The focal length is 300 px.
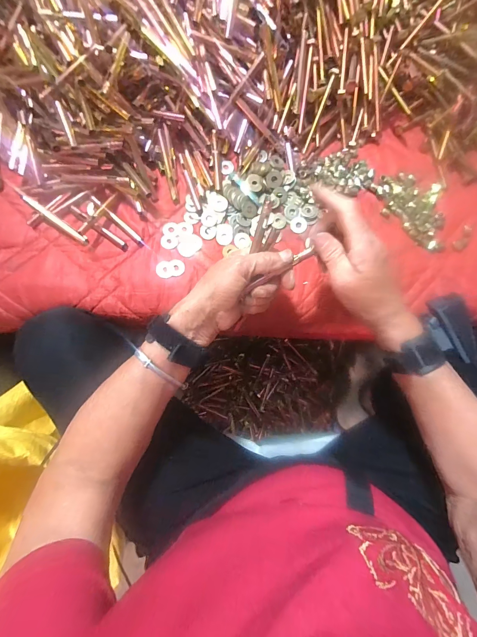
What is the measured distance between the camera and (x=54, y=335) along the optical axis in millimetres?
355

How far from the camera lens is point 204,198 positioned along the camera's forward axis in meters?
0.409

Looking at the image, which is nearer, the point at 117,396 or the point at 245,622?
the point at 245,622

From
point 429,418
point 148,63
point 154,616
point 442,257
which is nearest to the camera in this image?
point 154,616

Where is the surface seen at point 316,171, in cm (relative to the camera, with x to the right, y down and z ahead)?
(10.9, -20.6, 42.2)

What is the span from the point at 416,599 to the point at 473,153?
0.535m

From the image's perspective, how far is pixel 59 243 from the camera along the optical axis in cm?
40.1

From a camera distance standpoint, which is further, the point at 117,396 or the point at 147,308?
the point at 147,308

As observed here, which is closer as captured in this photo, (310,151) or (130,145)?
(130,145)

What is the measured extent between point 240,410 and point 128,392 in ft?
1.594

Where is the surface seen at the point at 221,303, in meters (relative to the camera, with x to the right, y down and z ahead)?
(-0.017, -0.015, 0.306)

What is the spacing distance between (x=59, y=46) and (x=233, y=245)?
33.0 centimetres

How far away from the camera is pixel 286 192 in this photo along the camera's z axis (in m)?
0.417

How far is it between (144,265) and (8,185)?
0.210m

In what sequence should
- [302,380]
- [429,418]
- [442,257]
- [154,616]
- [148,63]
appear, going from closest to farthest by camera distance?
[154,616], [429,418], [148,63], [442,257], [302,380]

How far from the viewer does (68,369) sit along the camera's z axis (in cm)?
35.9

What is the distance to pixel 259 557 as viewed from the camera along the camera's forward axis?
0.800 ft

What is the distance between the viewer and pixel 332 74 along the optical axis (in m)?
0.398

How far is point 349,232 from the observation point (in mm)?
281

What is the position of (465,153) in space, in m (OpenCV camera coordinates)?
(0.330, -0.240, 0.437)

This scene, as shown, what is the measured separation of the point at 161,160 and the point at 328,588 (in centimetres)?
48.4

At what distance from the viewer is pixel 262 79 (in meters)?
0.384

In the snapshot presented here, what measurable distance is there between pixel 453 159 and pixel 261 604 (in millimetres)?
569
